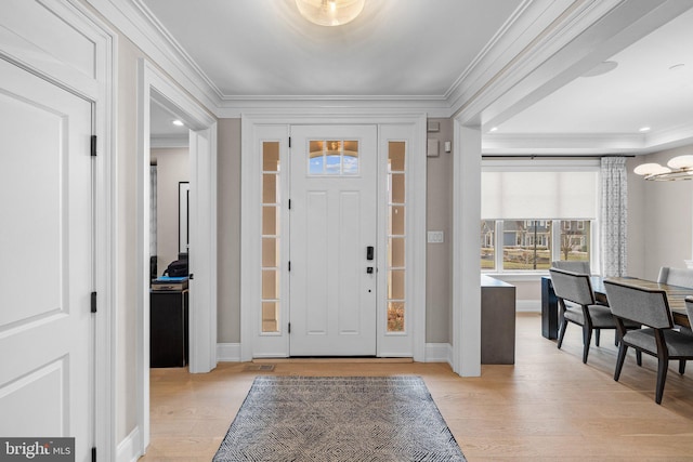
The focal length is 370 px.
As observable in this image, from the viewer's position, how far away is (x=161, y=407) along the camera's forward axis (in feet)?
9.02

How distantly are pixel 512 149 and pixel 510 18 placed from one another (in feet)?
11.8

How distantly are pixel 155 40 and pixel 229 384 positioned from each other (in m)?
2.63

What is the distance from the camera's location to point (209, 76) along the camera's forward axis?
309 centimetres

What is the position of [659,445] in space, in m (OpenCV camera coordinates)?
(1.92, 1.31, 2.29)

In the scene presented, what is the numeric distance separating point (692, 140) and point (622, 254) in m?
1.82

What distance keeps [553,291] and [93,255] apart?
14.9ft

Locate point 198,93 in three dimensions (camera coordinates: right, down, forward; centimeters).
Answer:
(-123, -114, 310)

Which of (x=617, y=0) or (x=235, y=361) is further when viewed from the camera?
(x=235, y=361)

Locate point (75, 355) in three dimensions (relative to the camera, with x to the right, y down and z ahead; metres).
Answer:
(-1.24, 0.57, 1.71)

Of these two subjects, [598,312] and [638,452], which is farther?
[598,312]

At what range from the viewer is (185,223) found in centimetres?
475

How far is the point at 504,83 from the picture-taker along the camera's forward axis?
2.53 m

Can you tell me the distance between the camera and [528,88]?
2.39 meters

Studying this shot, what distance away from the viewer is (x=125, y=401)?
6.80 feet

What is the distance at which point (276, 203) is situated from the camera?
3723 mm

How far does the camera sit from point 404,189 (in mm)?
3721

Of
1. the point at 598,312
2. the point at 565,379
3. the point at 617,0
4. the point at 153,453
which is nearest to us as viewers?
the point at 617,0

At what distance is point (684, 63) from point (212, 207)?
13.4 ft

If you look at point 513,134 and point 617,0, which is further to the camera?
point 513,134

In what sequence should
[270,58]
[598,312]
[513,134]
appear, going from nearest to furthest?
[270,58]
[598,312]
[513,134]

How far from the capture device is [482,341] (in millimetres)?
3674

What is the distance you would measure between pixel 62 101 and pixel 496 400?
129 inches
